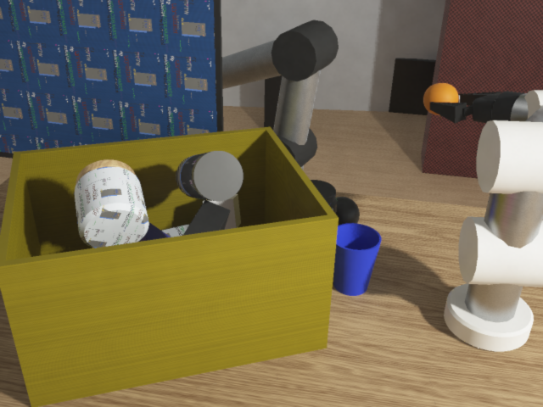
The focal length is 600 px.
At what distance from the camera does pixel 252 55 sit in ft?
3.648

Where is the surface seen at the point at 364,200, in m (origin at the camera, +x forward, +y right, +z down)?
(1.234, 0.192, -0.006)

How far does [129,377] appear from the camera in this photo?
0.780 m

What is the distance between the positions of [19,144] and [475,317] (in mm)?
853

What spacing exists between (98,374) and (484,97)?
846 mm

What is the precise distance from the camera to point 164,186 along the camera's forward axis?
98.4cm

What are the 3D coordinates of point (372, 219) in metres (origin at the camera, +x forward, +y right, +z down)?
(1.171, 0.197, 0.031)

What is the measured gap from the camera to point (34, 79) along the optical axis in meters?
1.042

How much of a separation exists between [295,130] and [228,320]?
0.418 m

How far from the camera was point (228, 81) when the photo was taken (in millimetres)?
1222

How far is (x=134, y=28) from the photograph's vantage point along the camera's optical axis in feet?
3.127

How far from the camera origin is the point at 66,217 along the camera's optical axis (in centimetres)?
96.0

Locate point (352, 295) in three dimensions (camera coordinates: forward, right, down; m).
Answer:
(0.964, 0.130, 0.148)

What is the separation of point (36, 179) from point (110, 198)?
0.239m

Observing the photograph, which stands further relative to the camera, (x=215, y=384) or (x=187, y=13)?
(x=187, y=13)

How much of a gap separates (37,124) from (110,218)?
1.451 feet

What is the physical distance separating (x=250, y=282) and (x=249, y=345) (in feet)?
0.350

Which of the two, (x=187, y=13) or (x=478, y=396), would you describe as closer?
(x=478, y=396)

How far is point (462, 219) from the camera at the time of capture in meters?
1.178

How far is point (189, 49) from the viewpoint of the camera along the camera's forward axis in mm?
949

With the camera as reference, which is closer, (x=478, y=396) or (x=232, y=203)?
(x=478, y=396)
